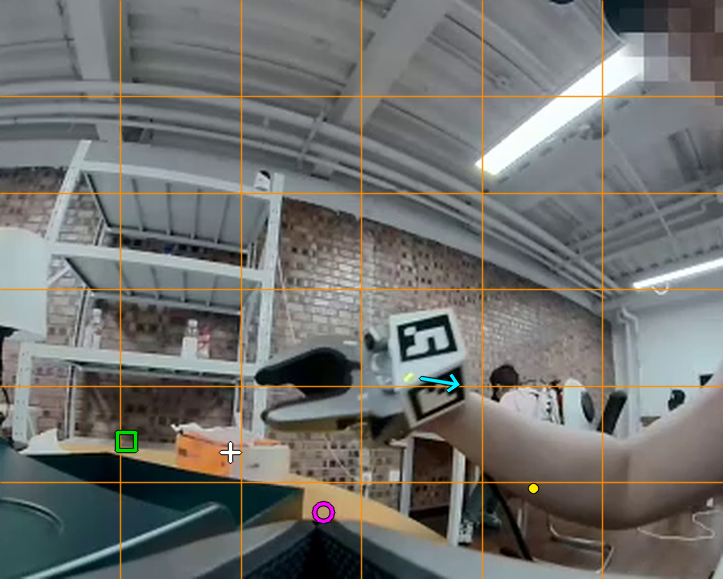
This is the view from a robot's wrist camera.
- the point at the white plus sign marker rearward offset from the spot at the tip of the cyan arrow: 171 mm
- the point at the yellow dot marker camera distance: 254 mm
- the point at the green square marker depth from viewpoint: 1212 mm
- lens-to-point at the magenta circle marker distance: 358 mm
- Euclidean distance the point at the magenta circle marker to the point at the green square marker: 1562 mm
